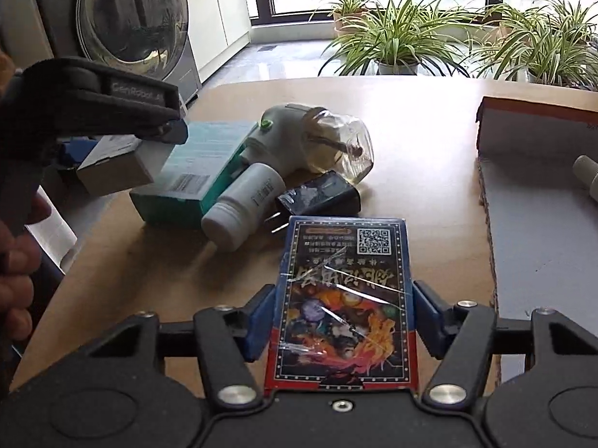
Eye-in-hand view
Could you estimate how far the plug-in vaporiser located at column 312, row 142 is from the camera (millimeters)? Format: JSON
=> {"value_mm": 247}
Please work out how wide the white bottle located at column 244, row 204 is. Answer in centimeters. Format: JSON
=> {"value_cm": 3.1}
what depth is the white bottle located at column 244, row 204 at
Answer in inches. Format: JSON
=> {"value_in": 8.5}
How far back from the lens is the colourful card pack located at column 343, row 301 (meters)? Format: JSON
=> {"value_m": 0.121}
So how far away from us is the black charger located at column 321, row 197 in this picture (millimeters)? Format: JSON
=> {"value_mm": 223}
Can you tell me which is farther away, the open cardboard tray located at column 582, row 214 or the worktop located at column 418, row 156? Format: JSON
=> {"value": "worktop"}
